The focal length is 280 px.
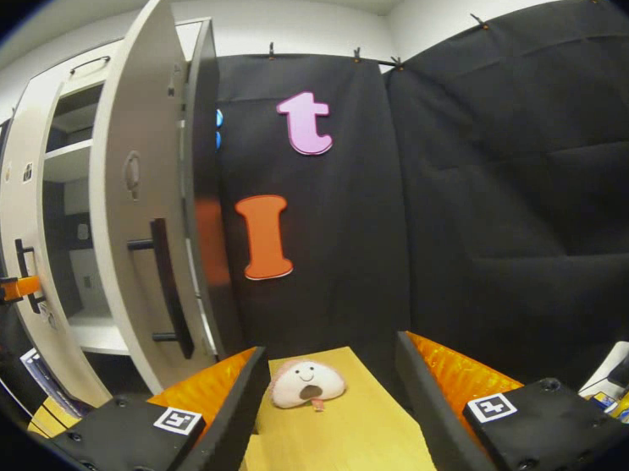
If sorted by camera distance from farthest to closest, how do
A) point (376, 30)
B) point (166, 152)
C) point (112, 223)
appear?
point (376, 30), point (166, 152), point (112, 223)

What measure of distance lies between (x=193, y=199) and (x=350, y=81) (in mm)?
1038

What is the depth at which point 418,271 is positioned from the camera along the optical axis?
1.153 meters

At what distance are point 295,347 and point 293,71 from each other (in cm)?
132.9

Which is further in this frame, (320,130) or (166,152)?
(320,130)

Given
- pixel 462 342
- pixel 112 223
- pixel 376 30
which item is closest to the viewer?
pixel 112 223

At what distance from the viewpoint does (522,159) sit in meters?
0.675

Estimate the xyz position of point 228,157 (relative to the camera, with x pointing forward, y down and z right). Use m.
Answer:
(0.917, -0.320, -0.314)

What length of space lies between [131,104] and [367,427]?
888 millimetres

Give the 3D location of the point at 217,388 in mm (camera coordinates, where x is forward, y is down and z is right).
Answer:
(97, 77, -44)

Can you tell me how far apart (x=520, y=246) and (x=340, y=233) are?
2.259 feet

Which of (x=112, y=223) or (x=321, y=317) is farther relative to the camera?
(x=321, y=317)

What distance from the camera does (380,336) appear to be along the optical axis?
1.166 metres

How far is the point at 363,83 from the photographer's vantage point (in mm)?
1064

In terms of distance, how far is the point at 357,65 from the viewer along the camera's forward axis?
41.39 inches

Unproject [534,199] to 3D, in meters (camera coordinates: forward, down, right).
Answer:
(0.668, -0.131, 0.722)

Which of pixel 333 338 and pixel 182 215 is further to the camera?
pixel 333 338

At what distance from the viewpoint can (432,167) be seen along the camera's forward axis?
1.034m

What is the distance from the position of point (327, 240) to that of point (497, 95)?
3.017ft

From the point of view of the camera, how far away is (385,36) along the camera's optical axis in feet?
4.331

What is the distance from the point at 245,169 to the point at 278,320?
67.0 cm

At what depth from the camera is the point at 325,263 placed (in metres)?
1.061

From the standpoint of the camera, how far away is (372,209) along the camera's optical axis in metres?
1.106
